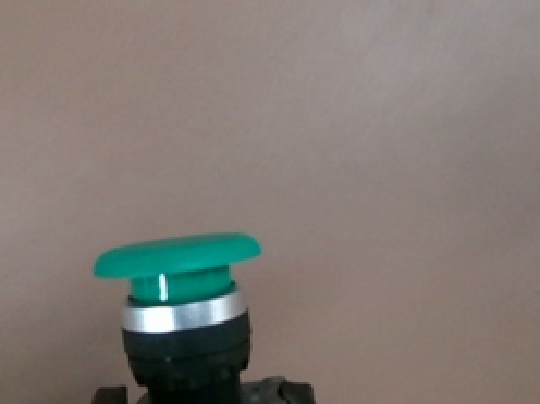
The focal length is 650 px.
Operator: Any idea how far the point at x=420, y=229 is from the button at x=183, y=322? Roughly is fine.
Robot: Just about 26 cm.
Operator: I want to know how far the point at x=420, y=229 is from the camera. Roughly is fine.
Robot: Roughly 38 cm from the viewpoint.
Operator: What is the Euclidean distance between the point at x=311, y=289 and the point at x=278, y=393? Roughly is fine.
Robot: They're about 23 cm apart.
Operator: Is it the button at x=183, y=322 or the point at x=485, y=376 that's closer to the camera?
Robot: The button at x=183, y=322 is in front.
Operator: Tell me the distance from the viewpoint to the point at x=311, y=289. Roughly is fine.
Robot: The point at x=311, y=289 sits about 38 cm away.
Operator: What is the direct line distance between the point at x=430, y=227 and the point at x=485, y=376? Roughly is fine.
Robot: Just about 9 cm.
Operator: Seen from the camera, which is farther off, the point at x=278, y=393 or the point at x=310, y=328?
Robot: The point at x=310, y=328, I'd say.
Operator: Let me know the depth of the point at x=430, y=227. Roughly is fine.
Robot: Close to 38 cm.
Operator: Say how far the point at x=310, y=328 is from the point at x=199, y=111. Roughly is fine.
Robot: Roughly 14 cm in a straight line.
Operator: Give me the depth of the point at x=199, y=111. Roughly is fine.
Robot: Roughly 38 cm.
